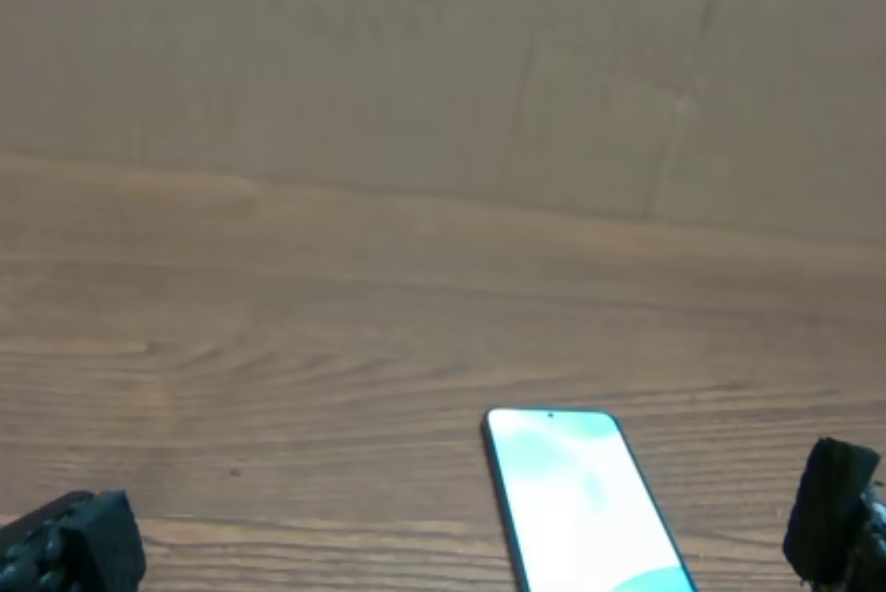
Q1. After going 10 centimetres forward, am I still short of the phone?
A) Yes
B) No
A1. A)

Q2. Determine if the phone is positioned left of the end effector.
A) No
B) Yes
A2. A)

